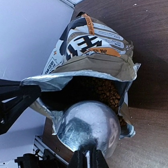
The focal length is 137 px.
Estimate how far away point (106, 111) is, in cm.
10.6
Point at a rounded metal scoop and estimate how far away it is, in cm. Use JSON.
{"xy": [89, 126], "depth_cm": 9.5}
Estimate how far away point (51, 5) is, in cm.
62.0
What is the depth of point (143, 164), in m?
0.234
